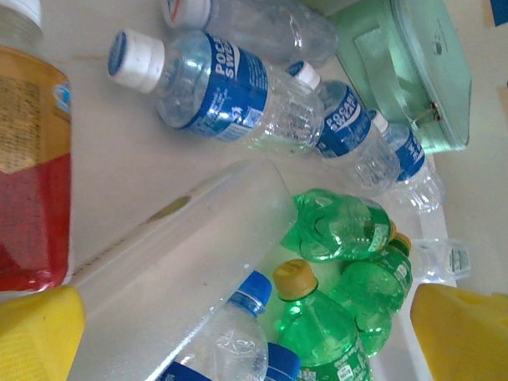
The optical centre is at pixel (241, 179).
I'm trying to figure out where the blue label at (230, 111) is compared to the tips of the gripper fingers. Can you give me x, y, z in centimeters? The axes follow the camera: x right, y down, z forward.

-0.8, -7.6, 10.5

